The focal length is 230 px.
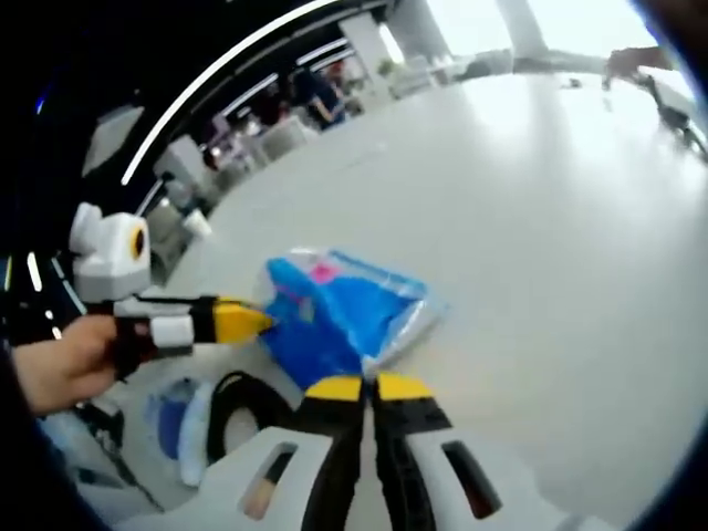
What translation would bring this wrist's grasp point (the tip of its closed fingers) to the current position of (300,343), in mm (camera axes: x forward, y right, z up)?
(13, -52, 9)

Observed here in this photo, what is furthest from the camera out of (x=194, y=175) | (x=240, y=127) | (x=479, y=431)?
(x=194, y=175)

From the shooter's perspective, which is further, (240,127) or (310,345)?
(240,127)

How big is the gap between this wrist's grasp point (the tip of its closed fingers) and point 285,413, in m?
0.08

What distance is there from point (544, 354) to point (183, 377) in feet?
1.23

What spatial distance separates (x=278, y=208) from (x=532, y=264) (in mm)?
415

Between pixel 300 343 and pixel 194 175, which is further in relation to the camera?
pixel 194 175

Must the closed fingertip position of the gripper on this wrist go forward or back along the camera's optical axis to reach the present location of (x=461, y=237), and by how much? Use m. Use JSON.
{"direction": "forward", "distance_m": 0.050}

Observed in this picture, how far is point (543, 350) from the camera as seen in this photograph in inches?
3.82

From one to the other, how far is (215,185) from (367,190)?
286.8 centimetres

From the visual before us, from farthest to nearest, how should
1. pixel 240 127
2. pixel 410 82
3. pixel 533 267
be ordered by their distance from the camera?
pixel 240 127
pixel 410 82
pixel 533 267

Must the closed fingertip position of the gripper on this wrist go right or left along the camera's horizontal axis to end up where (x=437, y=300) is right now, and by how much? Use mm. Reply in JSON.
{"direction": "right", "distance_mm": 37}

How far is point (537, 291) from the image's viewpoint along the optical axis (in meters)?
0.12

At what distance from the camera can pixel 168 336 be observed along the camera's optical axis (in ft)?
0.38

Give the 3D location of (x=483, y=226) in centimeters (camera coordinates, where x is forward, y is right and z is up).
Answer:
(17.4, 9.8, 3.7)

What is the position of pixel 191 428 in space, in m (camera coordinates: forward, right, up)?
(0.132, -0.156, -0.142)

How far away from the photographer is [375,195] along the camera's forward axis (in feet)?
0.92

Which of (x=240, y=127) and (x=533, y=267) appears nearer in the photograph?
(x=533, y=267)

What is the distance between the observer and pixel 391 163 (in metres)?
0.33

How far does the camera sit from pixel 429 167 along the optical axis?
0.896 feet

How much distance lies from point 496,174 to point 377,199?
0.464ft

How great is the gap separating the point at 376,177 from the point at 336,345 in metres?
0.26

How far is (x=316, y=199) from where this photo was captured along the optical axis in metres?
0.35

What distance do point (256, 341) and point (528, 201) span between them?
0.934 feet

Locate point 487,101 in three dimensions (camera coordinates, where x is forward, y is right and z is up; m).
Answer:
(0.397, 0.293, 0.406)

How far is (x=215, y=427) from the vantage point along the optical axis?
0.468 ft

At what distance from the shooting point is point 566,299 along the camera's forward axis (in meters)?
0.10
